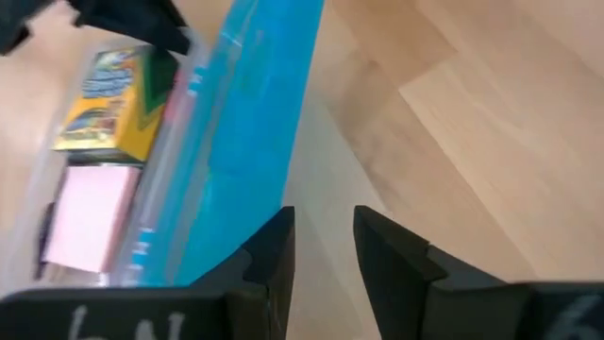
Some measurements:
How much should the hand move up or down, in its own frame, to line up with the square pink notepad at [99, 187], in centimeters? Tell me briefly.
The gripper should go 3.3 cm down.
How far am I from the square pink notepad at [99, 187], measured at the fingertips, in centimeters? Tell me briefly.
I'd put it at 19.3 cm.
